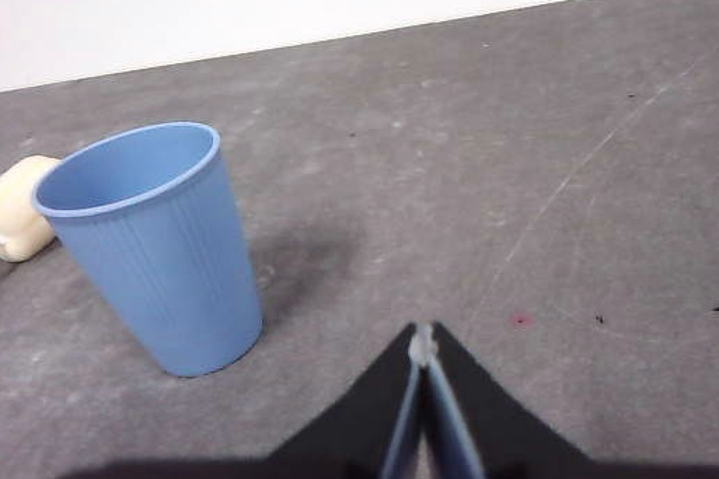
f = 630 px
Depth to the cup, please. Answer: 253 mm or so.
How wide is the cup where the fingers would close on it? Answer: I'd estimate 69 mm.
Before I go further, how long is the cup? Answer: It's about 120 mm long.
